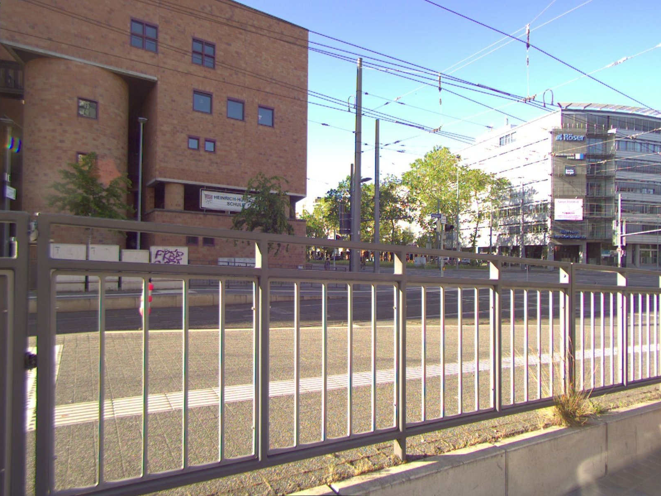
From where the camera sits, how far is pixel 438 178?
65.7m

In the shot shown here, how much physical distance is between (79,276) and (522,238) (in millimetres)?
72923

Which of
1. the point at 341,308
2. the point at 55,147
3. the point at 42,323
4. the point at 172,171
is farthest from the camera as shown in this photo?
the point at 172,171

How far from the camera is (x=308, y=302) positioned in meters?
11.7

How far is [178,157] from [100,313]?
2163cm

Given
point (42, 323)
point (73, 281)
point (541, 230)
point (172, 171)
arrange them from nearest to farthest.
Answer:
point (42, 323), point (73, 281), point (172, 171), point (541, 230)

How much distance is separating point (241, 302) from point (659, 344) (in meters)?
9.17

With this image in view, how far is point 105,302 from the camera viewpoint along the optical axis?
988 cm

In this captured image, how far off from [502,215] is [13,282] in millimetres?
77694

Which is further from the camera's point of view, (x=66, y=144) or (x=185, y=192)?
(x=185, y=192)

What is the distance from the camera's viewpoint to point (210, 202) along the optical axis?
30.0m

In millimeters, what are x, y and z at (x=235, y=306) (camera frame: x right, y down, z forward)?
(-2522, 1476, 10726)

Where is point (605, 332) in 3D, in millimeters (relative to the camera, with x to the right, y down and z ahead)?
(4523, 1340, 6781)

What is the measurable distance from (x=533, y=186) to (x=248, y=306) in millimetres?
70183

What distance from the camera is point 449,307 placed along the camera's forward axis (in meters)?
10.9

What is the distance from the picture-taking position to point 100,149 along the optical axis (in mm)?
25984

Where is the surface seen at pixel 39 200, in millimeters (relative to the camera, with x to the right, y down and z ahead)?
(-17840, -2772, 24508)

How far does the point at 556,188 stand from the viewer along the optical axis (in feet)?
221

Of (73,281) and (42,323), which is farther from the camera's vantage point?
(73,281)

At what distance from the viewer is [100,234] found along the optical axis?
2599cm

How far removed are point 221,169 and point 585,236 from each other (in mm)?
62573

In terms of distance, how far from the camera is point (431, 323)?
8.32 meters

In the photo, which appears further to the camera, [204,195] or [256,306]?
[204,195]
